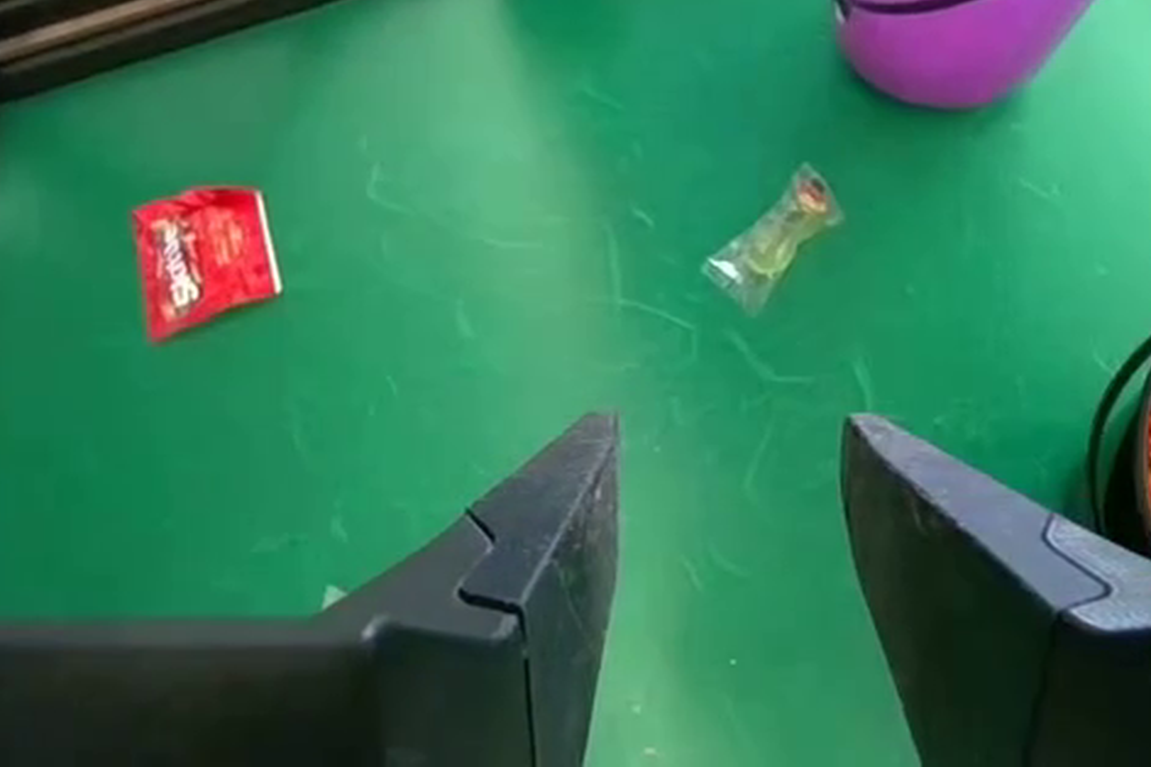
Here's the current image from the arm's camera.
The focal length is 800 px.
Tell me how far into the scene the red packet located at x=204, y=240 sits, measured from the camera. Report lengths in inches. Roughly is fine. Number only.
17
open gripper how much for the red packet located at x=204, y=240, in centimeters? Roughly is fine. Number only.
7
